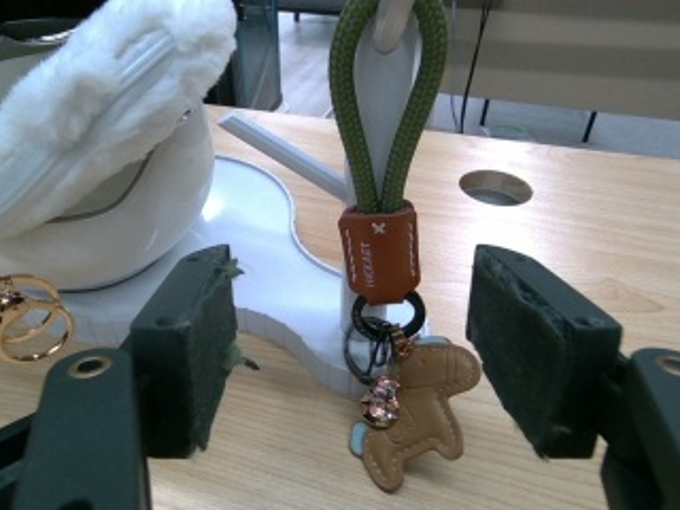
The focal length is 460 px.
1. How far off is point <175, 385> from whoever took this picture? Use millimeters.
Looks like 70 millimeters.
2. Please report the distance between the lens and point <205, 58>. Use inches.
The camera is 6.0 inches from point <205, 58>.
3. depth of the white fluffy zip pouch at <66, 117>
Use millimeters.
Depth: 120 millimeters.
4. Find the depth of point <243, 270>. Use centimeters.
About 22.9 centimeters from the camera.
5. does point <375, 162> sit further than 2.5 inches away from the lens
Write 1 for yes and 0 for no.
1
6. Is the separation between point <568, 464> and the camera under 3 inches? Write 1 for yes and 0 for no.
0
